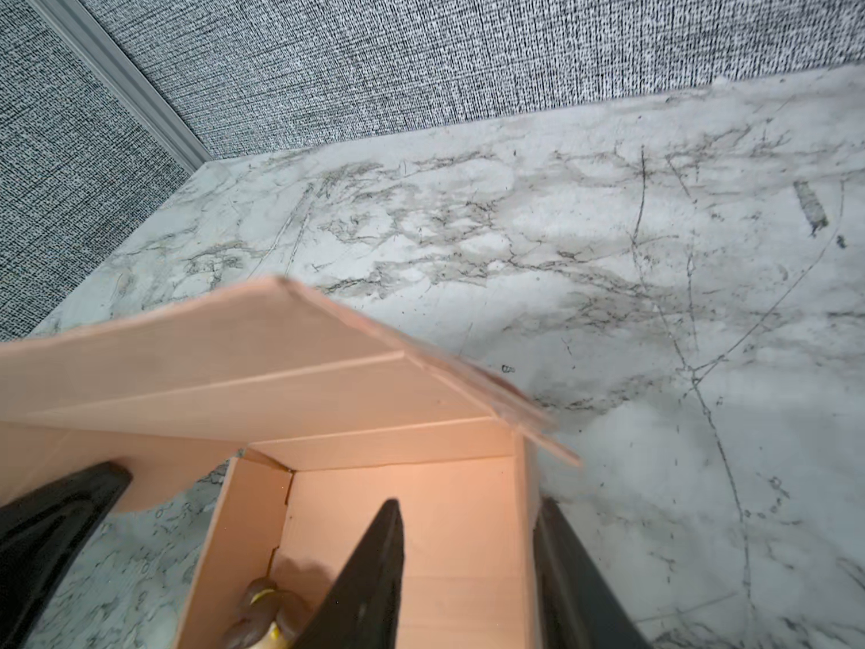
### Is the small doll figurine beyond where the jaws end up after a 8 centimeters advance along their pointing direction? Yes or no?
No.

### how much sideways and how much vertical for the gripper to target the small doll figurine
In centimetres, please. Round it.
9 centimeters left / 12 centimeters down.

